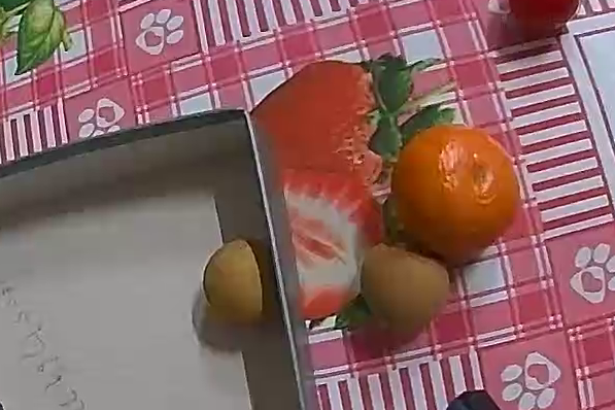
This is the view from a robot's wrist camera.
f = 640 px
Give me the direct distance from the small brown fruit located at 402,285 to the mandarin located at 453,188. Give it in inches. 1.2 in
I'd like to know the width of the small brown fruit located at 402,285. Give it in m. 0.024 m
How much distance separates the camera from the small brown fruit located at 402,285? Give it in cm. 17.1 cm
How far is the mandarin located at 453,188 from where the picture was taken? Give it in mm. 162 mm
